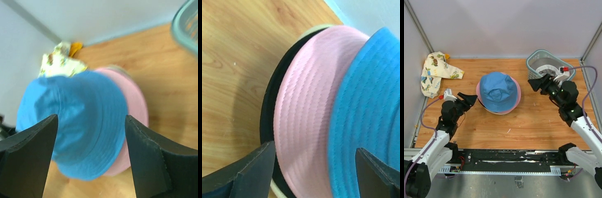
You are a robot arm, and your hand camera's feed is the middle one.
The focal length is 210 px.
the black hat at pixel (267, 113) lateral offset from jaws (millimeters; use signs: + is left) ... 45
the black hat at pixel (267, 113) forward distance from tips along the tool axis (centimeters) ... 5
